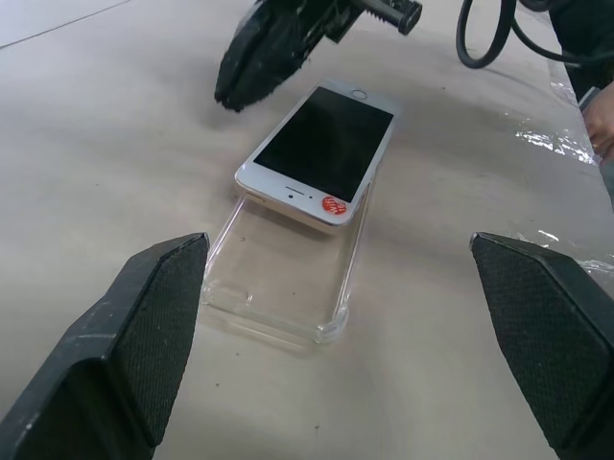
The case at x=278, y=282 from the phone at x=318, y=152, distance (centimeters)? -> 7.4 cm.
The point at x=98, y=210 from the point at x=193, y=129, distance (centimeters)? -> 7.1 cm.
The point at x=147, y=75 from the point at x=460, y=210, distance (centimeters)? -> 20.4 cm.
